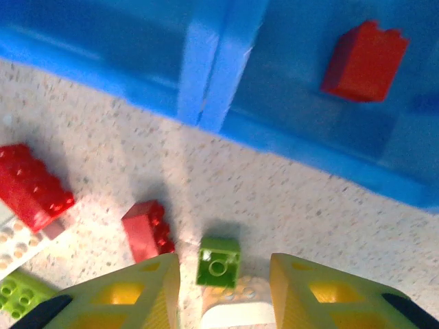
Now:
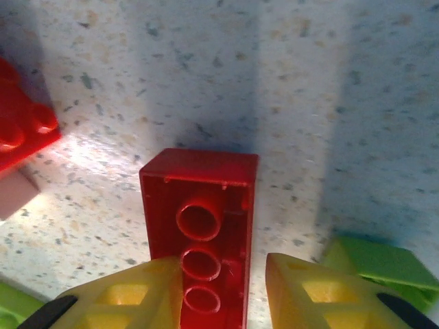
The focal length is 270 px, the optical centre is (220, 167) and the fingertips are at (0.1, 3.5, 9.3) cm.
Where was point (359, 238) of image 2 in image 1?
[217, 239]
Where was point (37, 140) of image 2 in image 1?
[66, 206]
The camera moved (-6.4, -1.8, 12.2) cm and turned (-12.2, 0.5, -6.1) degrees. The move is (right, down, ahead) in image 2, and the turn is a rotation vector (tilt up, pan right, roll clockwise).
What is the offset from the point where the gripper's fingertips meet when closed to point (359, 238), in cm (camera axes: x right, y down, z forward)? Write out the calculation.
In image 1: (217, 239)
Lens distortion: small
Without the rotation = (217, 239) rotated by (12.2, -0.5, 6.1) degrees = (210, 179)
Disparity in x = 210 - 359 = -149 px
Pixels from centre = 210 - 220 = -10 px
Depth = (focal length * move right - pixels from centre * move ahead) / disparity = (270 * (-6.4) - (-10) * 12.2) / (-149) = (-1728 - (-122)) / (-149) = -1606 / (-149) = 10.8 cm
Right of the camera = (x - centre x) * depth / focal length = (359 - 220) * 10.8 / 270 = 5.6 cm
Down from the camera = (y - centre y) * depth / focal length = (238 - 167) * 10.8 / 270 = 2.8 cm
From the fingertips = (right, down, depth) - fingertips = (5.6, 2.8, 10.8) - (0.1, 3.5, 9.3) = (5.5, -0.7, 1.5) cm
Would the fingertips close on that exact spot? no
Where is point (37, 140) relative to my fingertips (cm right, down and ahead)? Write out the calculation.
In image 1: (66, 206)
Lens distortion: small, but the point shifts too little to triangulate reliably
Estimated depth ~ 8.0 cm
Right of the camera = (x - centre x) * depth / focal length = (37 - 220) * 8.0 / 270 = -5.4 cm
Down from the camera = (y - centre y) * depth / focal length = (140 - 167) * 8.0 / 270 = -0.8 cm
From the fingertips = (right, down, depth) - fingertips = (-5.4, -0.8, 8.0) - (0.1, 3.5, 9.3) = (-5.5, -4.3, -1.3) cm
Would the fingertips close on that exact spot? no
